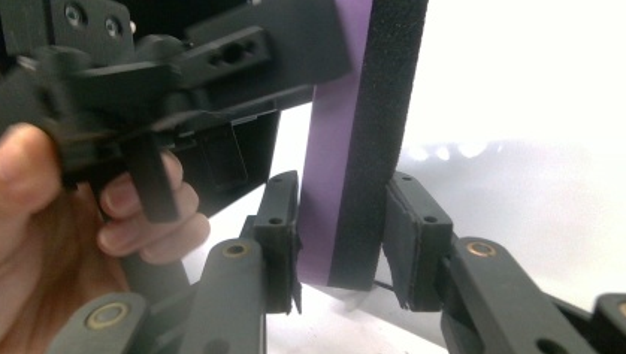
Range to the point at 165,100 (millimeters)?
85 millimeters
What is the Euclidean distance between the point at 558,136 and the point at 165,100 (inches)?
6.6 inches
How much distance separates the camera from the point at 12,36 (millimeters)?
115 millimeters
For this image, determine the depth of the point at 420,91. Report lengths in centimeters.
21.5 centimeters
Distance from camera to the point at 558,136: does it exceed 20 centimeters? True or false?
False
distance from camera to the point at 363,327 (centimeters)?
21.5 centimeters
